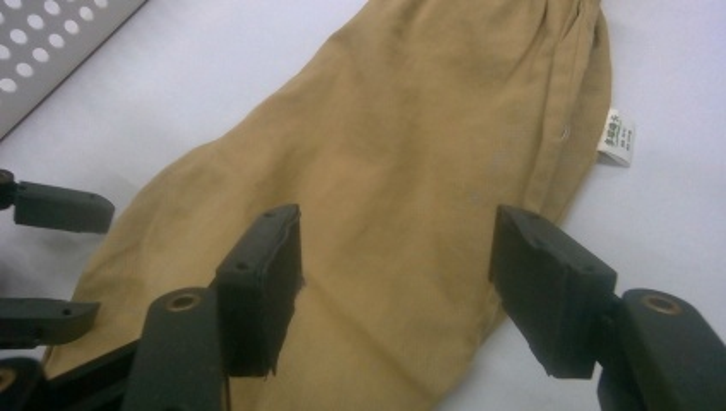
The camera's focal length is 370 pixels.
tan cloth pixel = column 428, row 146
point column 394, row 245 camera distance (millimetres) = 171
